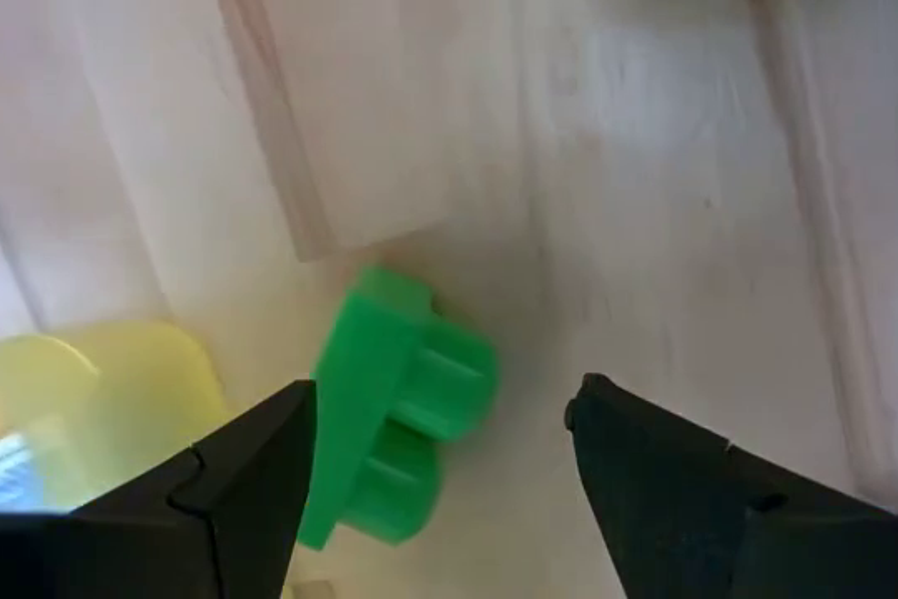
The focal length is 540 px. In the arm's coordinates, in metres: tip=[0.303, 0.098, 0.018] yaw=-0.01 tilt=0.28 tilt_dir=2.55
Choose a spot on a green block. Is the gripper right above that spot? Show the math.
Green block: at (406, 371)
Going straight down, the gripper lands at: (451, 380)
Gap right in the image ≈ -0.009 m
Gap up in the image ≈ 0.003 m
Image right, in the arm's axes = (cos(yaw), sin(yaw)) = (cos(-0.01), sin(-0.01)) = (1.000, -0.010)
Image up, in the arm's axes = (-sin(yaw), cos(yaw)) = (0.010, 1.000)
Move = gap right * image right + gap up * image up = -0.009 * (1.000, -0.010) + 0.003 * (0.010, 1.000) = (-0.009, 0.003) m
New position = tip + move = (0.303, 0.098) + (-0.009, 0.003) = (0.294, 0.101) m
Distance to move = sqrt((-0.009)^2 + 0.003^2) = 0.009 m
Lined up (within 0.02 m)? 0.009 < 0.02, so yes
